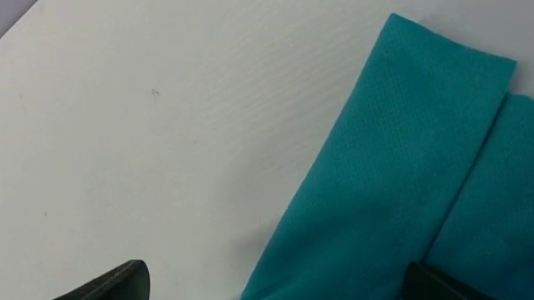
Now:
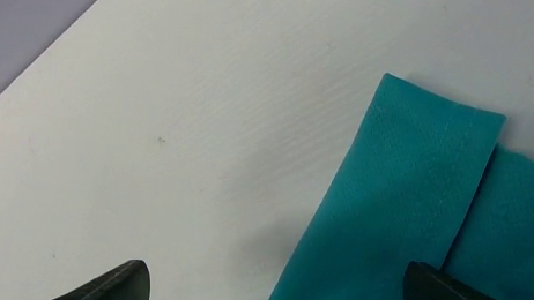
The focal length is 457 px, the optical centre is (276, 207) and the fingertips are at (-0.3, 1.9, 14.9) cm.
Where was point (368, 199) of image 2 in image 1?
[368, 147]
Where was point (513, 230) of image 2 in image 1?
[516, 175]
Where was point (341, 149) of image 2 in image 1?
[341, 96]
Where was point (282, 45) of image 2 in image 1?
out of view
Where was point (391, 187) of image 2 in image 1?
[393, 135]
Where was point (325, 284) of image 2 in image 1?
[321, 236]
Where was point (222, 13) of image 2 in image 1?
out of view
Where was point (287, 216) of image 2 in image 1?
[281, 168]
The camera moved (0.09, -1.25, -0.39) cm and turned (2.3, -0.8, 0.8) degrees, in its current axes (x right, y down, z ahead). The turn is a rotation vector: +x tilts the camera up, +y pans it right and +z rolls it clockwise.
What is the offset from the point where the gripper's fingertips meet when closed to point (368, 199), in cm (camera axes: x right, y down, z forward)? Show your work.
Match in image 1: (368, 147)
Lens distortion: small
Corrected for the turn = (368, 147) rotated by (-2.3, 0.8, -0.8) degrees = (374, 164)
Disparity in y = 164 - 199 = -35 px
Pixels from centre = 164 - 207 = -43 px
Depth = (focal length * move down - pixels from centre * move ahead) / disparity = (457 * (-1.25) - (-43) * (-0.39)) / (-35) = (-571.25 - 16.77) / (-35) = -588.02 / (-35) = 16.8 cm
Right of the camera = (x - centre x) * depth / focal length = (368 - 276) * 16.8 / 457 = 3.4 cm
Down from the camera = (y - centre y) * depth / focal length = (199 - 207) * 16.8 / 457 = -0.3 cm
Offset = (right, down, depth) - fingertips = (3.4, -0.3, 16.8) - (-0.3, 1.9, 14.9) = (3.7, -2.2, 1.9) cm
Is that point where the fingertips would close? no
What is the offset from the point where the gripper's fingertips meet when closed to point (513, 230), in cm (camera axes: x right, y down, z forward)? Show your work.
Match in image 1: (516, 175)
Lens distortion: small
Corrected for the turn = (516, 175) rotated by (-2.3, 0.8, -0.8) degrees = (523, 190)
Disparity in y = 190 - 230 = -40 px
Pixels from centre = 190 - 207 = -17 px
Depth = (focal length * move down - pixels from centre * move ahead) / disparity = (457 * (-1.25) - (-17) * (-0.39)) / (-40) = (-571.25 - 6.63) / (-40) = -577.88 / (-40) = 14.4 cm
Right of the camera = (x - centre x) * depth / focal length = (513 - 276) * 14.4 / 457 = 7.5 cm
Down from the camera = (y - centre y) * depth / focal length = (230 - 207) * 14.4 / 457 = 0.7 cm
Offset = (right, down, depth) - fingertips = (7.5, 0.7, 14.4) - (-0.3, 1.9, 14.9) = (7.8, -1.2, -0.5) cm
Is that point where the fingertips would close? no
